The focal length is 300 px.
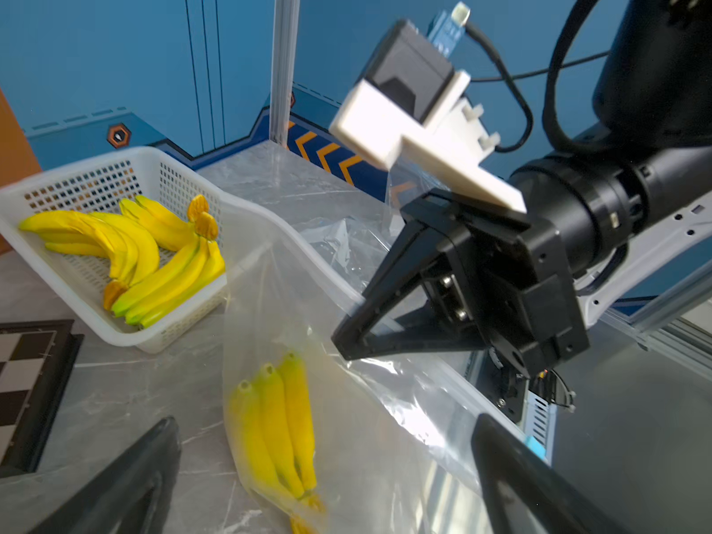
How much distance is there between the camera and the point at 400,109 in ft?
0.40

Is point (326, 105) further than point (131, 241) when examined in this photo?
Yes

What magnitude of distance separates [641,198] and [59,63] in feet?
2.30

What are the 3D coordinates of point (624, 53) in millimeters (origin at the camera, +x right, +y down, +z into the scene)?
(115, -86, 140)

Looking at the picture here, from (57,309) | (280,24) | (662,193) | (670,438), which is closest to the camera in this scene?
(662,193)

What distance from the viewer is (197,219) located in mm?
439

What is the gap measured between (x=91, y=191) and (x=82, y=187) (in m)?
0.01

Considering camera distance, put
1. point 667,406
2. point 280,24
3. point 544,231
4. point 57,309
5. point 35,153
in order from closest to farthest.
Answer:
point 544,231 → point 57,309 → point 35,153 → point 667,406 → point 280,24

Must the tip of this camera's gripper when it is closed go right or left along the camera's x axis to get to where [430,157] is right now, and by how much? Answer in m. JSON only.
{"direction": "right", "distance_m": 0.040}

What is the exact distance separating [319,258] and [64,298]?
0.34m

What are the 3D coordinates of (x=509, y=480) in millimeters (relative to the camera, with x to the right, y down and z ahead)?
(40, 53, 84)

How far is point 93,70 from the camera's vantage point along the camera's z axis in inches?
17.94

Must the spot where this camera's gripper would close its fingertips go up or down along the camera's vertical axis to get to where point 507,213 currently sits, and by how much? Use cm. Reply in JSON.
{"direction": "up", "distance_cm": 7.1}

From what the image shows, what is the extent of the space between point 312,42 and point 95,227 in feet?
2.16

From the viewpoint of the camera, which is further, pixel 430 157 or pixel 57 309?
pixel 57 309

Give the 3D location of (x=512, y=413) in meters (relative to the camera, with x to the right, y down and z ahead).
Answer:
(0.236, 0.210, 0.488)

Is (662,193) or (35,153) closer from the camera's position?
(662,193)

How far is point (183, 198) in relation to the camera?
53.7 cm

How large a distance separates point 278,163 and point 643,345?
0.91 meters

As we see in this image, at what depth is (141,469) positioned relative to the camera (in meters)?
0.07

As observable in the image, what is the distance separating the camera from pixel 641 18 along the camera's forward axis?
0.13m

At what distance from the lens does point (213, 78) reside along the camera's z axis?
0.66 m

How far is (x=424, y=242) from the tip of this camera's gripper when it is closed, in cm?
9.4

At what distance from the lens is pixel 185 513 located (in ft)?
1.00

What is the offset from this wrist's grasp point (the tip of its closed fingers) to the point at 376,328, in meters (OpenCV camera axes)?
(0.020, -0.017, 0.077)

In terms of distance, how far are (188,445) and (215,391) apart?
0.210ft

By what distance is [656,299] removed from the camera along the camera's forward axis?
0.67m
